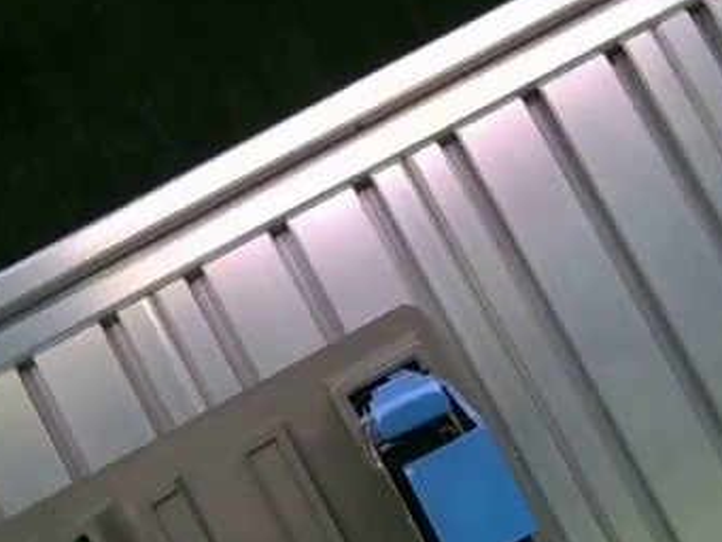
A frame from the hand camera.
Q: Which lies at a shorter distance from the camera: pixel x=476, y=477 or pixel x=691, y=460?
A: Pixel x=476, y=477
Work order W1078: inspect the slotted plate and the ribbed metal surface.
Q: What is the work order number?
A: The work order number is W1078.
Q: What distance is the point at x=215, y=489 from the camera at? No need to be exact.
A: Roughly 0.33 meters
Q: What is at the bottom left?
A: A grey-brown plate with slots
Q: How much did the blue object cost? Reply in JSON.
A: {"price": null, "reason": "cannot tell from the photo"}
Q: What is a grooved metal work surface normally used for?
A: It is normally used for supporting parts or fixtures while work is done on them.
